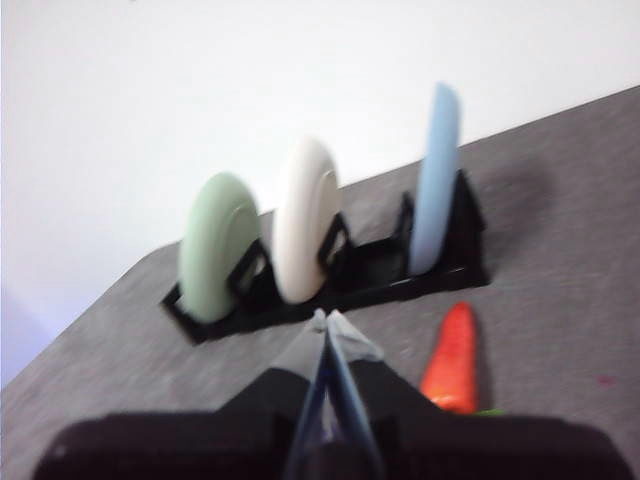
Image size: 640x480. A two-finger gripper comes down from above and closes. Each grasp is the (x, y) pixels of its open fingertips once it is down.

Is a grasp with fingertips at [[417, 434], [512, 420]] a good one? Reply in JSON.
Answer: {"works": false, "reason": "off_balance"}

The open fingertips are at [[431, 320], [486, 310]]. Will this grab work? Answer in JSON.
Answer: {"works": false, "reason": "off_balance"}

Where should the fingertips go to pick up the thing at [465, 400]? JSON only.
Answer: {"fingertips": [[420, 375], [493, 357]]}

